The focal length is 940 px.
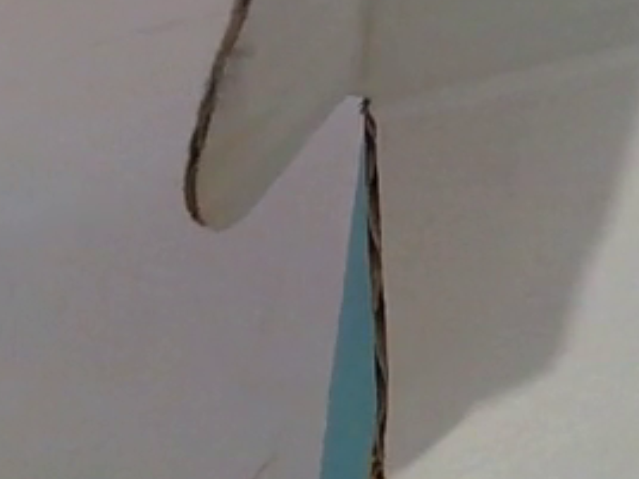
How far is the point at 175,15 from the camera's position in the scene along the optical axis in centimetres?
43.4

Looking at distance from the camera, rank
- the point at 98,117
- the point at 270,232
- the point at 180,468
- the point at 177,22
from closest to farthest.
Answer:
the point at 180,468
the point at 270,232
the point at 98,117
the point at 177,22

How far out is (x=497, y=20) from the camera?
2.86 inches

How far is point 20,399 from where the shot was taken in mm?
280

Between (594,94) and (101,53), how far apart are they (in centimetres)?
35.4

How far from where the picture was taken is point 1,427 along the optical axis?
10.74 inches

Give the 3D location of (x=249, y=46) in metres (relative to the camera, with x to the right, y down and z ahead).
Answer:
(-0.005, -0.013, 0.064)

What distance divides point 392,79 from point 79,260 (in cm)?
26.5

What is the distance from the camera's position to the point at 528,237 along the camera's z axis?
3.67 inches

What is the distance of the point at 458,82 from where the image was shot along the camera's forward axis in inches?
2.94

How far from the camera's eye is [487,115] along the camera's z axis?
0.079 m

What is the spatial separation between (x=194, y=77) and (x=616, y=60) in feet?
1.091

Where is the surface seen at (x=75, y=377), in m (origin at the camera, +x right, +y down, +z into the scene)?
(-0.074, 0.042, 0.287)

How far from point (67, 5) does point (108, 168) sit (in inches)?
4.67

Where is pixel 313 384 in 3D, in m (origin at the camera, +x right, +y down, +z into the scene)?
(-0.002, 0.044, 0.289)

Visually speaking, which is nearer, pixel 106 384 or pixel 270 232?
pixel 106 384

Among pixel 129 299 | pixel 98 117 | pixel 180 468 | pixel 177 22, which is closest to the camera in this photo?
pixel 180 468

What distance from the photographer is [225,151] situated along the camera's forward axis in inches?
2.71

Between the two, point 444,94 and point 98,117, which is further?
point 98,117

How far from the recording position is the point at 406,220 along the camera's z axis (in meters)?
0.082

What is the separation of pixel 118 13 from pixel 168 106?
2.92 inches
